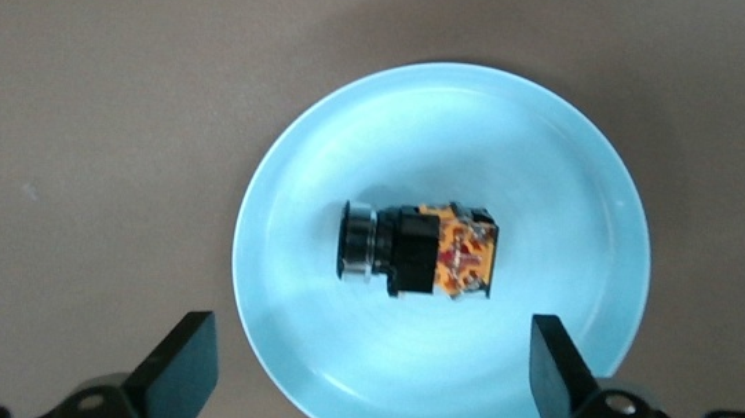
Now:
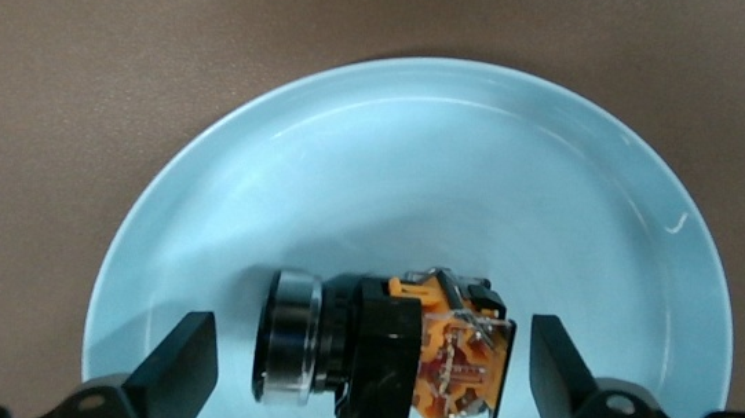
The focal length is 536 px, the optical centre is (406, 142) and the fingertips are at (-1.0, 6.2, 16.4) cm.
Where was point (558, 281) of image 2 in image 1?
[532, 208]
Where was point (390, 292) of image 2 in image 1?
[419, 211]
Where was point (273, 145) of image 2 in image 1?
[343, 123]
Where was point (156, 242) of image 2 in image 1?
[273, 188]
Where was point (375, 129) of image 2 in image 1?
[408, 111]
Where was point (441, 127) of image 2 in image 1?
[451, 108]
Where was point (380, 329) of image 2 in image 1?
[413, 231]
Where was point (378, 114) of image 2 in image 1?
[409, 101]
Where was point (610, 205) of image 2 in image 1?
[565, 158]
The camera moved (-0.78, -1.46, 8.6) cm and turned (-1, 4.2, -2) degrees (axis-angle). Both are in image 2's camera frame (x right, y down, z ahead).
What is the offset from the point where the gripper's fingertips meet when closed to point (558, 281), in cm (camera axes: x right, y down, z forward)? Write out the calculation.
Match in image 1: (532, 208)
Lens distortion: small
Without the rotation = (532, 208) rotated by (1, -4.2, 2) degrees = (489, 201)
Disparity in y = 201 - 281 = -80 px
Pixels from centre = 201 - 142 = 59 px
Depth = (focal length * move down - pixels from centre * move ahead) / disparity = (536 * (-1.46) - 59 * 8.6) / (-80) = (-782.56 - 507.4) / (-80) = -1289.96 / (-80) = 16.1 cm
Right of the camera = (x - centre x) * depth / focal length = (558 - 406) * 16.1 / 536 = 4.6 cm
Down from the camera = (y - centre y) * depth / focal length = (281 - 142) * 16.1 / 536 = 4.2 cm
Offset = (right, down, depth) - fingertips = (4.6, 4.2, 16.1) - (-1.0, 6.2, 16.4) = (5.6, -2.0, -0.3) cm
Between the fingers? no
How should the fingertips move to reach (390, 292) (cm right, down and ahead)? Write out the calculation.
Match in image 1: (419, 211)
Lens distortion: small
Without the rotation = (419, 211) rotated by (1, -4.2, 2) degrees = (377, 201)
Disparity in y = 201 - 292 = -91 px
Pixels from centre = 201 - 142 = 59 px
Depth = (focal length * move down - pixels from centre * move ahead) / disparity = (536 * (-1.46) - 59 * 8.6) / (-91) = (-782.56 - 507.4) / (-91) = -1289.96 / (-91) = 14.2 cm
Right of the camera = (x - centre x) * depth / focal length = (390 - 406) * 14.2 / 536 = -0.4 cm
Down from the camera = (y - centre y) * depth / focal length = (292 - 142) * 14.2 / 536 = 4.0 cm
Offset = (right, down, depth) - fingertips = (-0.4, 4.0, 14.2) - (-1.0, 6.2, 16.4) = (0.6, -2.2, -2.2) cm
Between the fingers? no
